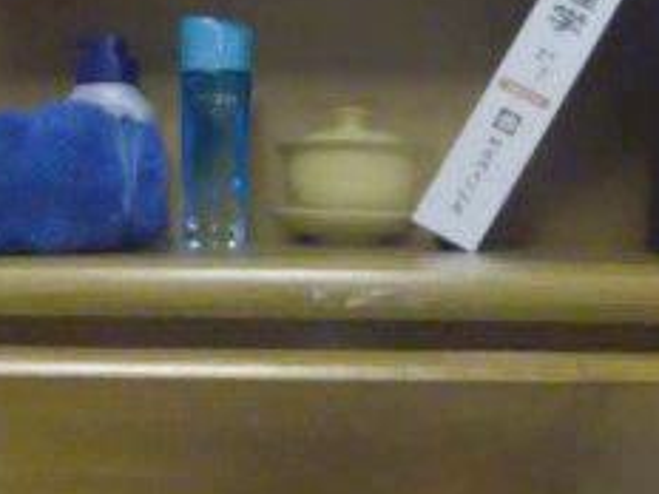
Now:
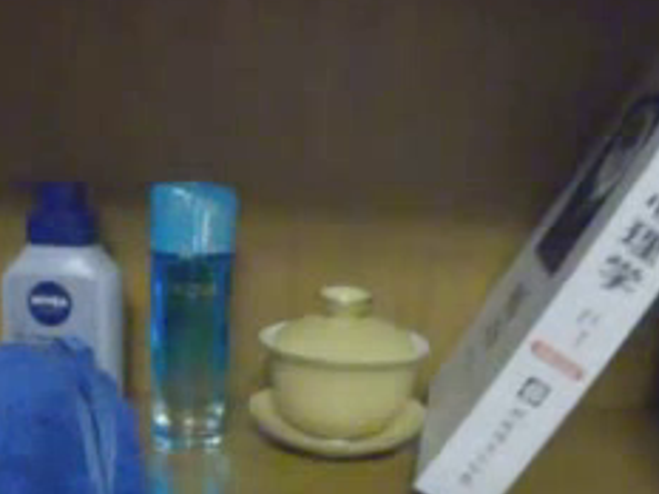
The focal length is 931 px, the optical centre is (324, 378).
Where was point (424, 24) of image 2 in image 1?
out of view
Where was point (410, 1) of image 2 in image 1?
out of view
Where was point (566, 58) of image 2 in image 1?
out of view
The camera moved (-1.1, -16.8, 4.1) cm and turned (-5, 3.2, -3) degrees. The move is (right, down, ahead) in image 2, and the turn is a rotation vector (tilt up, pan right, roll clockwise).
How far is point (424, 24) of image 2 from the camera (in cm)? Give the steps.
Same point in image 1: out of view, so can't triangulate
Depth by eye ~ 46.2 cm
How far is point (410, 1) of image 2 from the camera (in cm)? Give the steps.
Same point in image 1: out of view, so can't triangulate
Depth by eye ~ 45.7 cm
